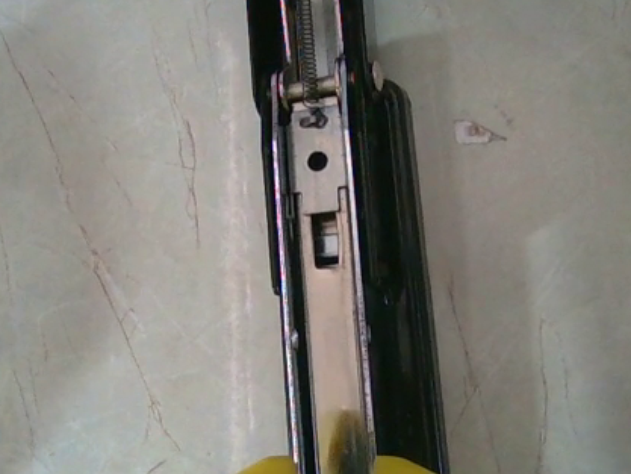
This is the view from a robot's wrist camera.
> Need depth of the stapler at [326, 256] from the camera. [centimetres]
11.1 centimetres or so.
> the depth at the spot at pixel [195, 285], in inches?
Roughly 5.9 inches from the viewpoint.
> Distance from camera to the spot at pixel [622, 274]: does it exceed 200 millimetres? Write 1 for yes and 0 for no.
0
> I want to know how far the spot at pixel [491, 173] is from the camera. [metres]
Maybe 0.132 metres.
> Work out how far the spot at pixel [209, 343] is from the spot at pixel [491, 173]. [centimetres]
It's about 7.9 centimetres.
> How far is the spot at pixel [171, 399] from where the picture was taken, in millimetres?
150 millimetres or so.
